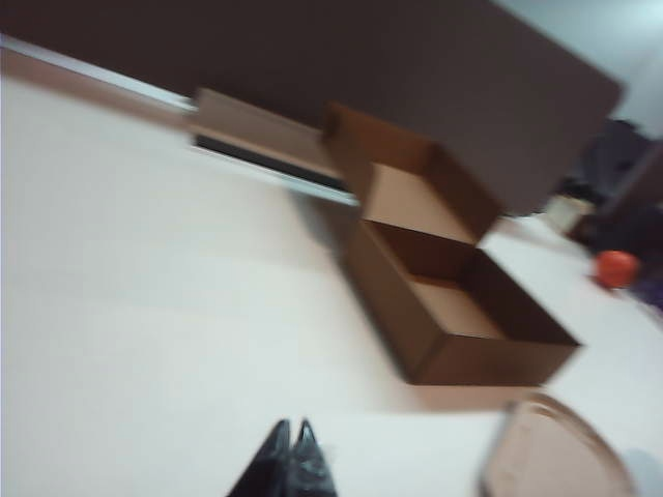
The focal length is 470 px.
How far is the lid @ [554, 450] displaced sideways from the gripper fingers? No need to be exact. right by 8 in
Using the camera on my hand, how far up or down is the lid @ [554, 450] from where I point? No need to be exact. down by 11 in
Along the direction of approach, how far does the lid @ [554, 450] lie ahead of the tips? No need to be exact. 9 in
